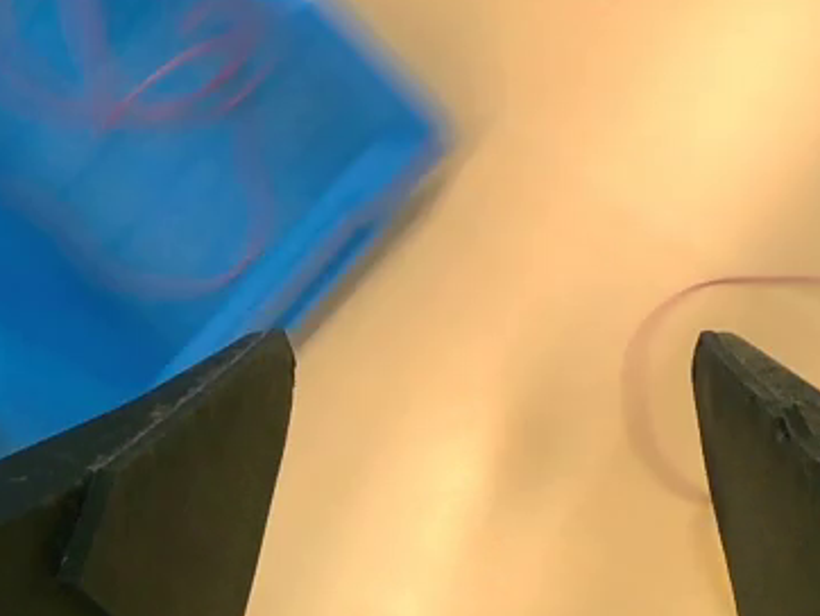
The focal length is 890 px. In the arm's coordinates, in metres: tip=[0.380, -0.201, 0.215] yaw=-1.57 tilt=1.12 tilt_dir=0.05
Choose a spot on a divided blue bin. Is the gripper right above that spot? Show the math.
Divided blue bin: at (57, 225)
Where the gripper would land: (567, 405)
Error right in the picture: about -0.209 m
Error up in the picture: about 0.075 m
Picture right, in the arm's axes = (cos(yaw), sin(yaw)) = (cos(-1.57), sin(-1.57)) = (0.001, -1.000)
Picture up, in the arm's axes = (-sin(yaw), cos(yaw)) = (1.000, 0.001)
Move = error right * picture right + error up * picture up = -0.209 * (0.001, -1.000) + 0.075 * (1.000, 0.001) = (0.075, 0.209) m
Target = tip + move = (0.380, -0.201) + (0.075, 0.209) = (0.455, 0.008) m
Distance to move = sqrt(0.075^2 + 0.209^2) = 0.222 m
Lined up (within 0.02 m)? 0.222 >= 0.02, so no
